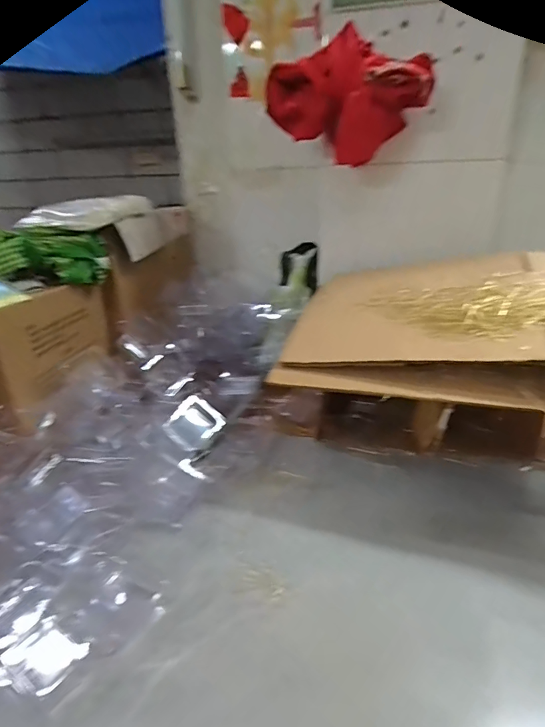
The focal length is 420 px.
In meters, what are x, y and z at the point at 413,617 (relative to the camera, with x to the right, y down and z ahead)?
(0.149, 0.267, 0.443)

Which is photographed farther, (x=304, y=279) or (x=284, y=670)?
(x=304, y=279)

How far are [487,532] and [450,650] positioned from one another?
0.172 metres

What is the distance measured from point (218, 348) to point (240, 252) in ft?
0.922

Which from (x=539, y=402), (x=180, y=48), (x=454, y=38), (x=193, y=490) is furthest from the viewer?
(x=180, y=48)

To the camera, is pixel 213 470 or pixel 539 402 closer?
pixel 539 402

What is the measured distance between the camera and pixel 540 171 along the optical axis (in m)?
0.934

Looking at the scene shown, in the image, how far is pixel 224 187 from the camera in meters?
1.010

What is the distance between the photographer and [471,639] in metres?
0.422

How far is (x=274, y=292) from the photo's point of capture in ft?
3.173

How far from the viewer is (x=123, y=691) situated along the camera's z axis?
0.391m

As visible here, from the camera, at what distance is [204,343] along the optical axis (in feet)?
3.043

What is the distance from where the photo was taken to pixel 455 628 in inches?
17.00

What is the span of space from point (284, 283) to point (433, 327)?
0.484 meters

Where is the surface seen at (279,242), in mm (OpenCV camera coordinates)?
(18, -316, 1102)

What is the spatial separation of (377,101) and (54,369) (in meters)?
0.698

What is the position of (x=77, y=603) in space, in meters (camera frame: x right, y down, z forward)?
(-0.213, 0.263, 0.461)

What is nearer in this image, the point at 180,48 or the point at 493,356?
the point at 493,356

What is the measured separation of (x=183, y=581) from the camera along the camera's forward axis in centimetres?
49.7

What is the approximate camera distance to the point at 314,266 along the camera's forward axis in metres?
0.982

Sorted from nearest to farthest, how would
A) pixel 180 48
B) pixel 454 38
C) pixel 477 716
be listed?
1. pixel 477 716
2. pixel 454 38
3. pixel 180 48

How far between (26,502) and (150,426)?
22.1 cm

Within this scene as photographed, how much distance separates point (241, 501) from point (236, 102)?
0.910 m
